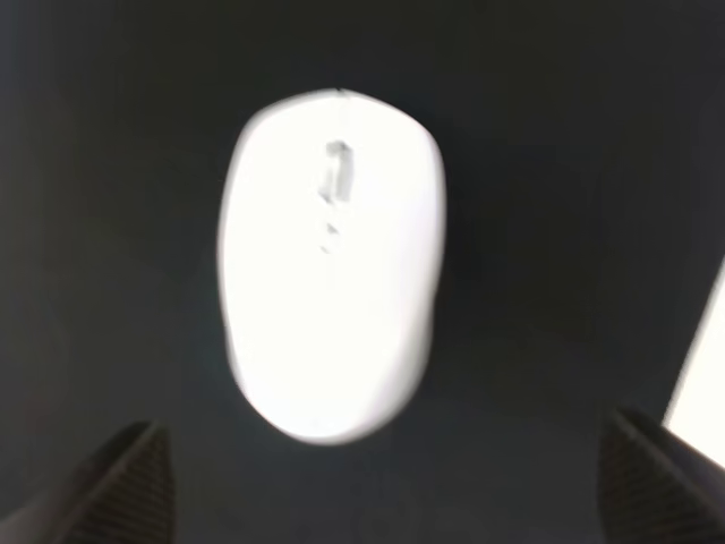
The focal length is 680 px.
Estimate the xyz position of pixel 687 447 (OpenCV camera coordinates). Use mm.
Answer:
(48, 25, 101)

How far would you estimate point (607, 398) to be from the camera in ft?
0.726

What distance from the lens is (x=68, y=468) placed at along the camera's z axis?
229mm

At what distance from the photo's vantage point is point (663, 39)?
7.99 inches

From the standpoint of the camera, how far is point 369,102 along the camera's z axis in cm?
20.3

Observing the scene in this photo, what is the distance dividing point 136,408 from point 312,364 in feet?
0.204

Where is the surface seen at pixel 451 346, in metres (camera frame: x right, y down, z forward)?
(0.029, 0.022, 0.219)

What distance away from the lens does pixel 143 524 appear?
0.106 meters

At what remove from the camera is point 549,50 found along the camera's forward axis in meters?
0.204

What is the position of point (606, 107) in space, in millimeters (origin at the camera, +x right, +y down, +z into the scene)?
(74, -51, 206)

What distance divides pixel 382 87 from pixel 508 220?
55 mm

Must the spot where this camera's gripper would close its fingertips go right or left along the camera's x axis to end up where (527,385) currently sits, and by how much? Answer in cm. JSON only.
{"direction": "right", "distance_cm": 4.9}

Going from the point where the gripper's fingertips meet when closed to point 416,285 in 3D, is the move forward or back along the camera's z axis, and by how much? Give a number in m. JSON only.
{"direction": "forward", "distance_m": 0.086}

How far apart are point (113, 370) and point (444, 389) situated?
0.353 ft

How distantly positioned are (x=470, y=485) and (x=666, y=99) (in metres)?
0.135

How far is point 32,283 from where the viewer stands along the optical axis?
0.219 meters

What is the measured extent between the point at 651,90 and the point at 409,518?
0.508ft

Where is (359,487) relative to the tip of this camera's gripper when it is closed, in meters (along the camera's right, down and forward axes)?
(-0.005, 0.039, 0.107)

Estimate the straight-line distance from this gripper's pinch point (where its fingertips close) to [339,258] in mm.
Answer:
93

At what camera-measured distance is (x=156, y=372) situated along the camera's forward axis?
22.3 centimetres

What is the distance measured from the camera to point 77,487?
3.70 inches

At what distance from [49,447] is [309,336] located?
0.097 metres
